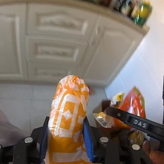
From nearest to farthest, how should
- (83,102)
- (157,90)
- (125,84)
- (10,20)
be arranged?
(83,102) < (10,20) < (157,90) < (125,84)

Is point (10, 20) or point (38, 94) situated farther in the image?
point (38, 94)

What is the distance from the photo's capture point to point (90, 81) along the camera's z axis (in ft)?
3.472

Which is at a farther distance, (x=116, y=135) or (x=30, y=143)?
(x=116, y=135)

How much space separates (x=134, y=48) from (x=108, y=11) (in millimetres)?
400

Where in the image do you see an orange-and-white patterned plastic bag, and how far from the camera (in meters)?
(69, 124), 0.093 meters

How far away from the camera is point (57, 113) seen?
99mm

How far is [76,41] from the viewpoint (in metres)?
0.683

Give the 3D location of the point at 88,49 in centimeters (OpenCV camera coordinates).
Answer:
(5.4, -23.5, 74.5)

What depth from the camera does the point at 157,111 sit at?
576mm

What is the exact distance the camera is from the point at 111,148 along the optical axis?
0.206 ft

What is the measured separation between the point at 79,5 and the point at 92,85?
794mm

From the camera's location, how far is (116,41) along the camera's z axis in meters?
0.721

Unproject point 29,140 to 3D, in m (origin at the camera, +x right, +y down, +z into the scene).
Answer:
(-0.038, 0.043, 0.065)

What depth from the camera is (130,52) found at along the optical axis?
82.5cm

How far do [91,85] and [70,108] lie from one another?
1.019 meters

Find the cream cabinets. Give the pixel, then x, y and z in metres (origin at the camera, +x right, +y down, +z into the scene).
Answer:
(47, 45), at (-0.222, -0.246, 0.654)

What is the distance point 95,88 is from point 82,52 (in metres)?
0.533

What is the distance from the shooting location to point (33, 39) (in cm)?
59.2
